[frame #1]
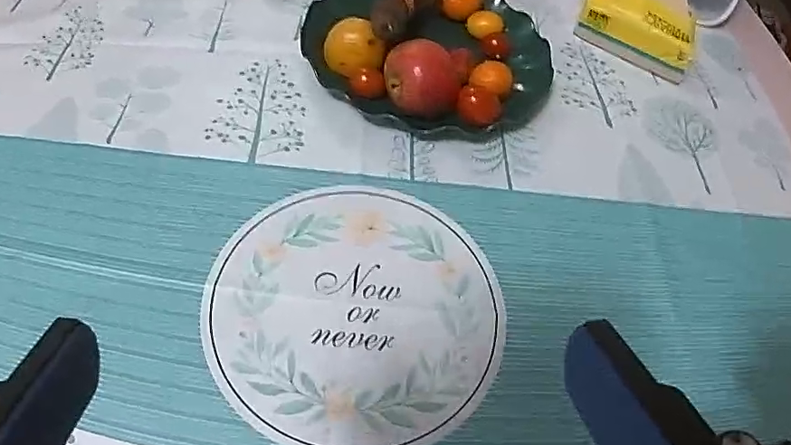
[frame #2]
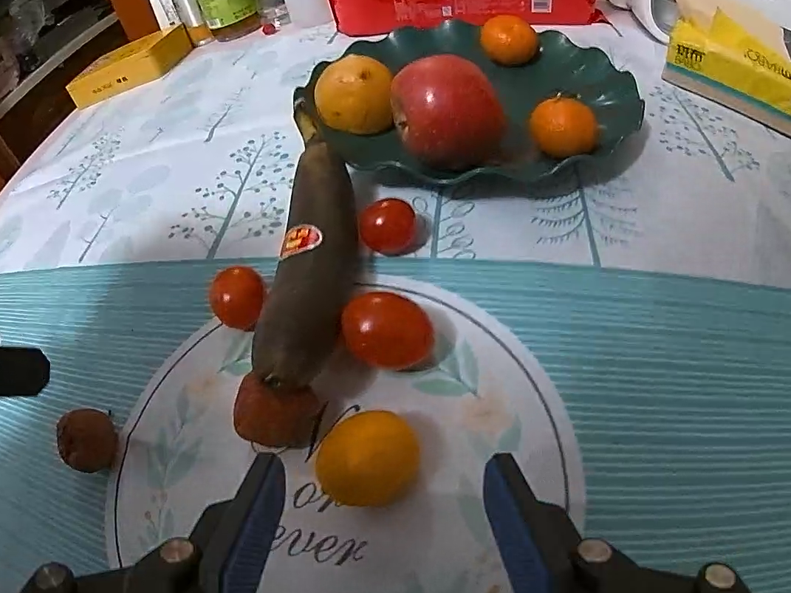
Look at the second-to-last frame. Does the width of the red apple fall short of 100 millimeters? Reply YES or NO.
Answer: YES
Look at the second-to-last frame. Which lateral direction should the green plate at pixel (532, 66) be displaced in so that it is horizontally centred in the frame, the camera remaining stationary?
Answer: left
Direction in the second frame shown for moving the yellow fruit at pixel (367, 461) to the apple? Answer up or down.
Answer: up
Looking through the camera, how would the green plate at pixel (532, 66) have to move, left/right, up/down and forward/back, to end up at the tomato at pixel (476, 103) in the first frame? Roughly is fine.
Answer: left by 78 millimeters / down by 46 millimeters / back by 71 millimeters
